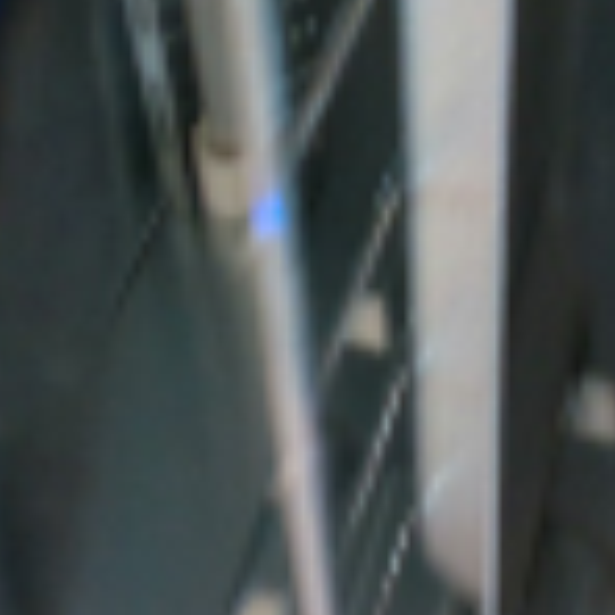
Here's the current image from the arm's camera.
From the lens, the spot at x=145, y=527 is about 0.189 metres away.
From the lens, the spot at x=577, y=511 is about 0.175 metres away.
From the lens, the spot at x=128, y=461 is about 0.196 metres away.
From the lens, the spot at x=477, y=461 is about 0.132 metres away.
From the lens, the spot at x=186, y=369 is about 0.204 metres away.
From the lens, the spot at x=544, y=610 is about 0.169 metres away.
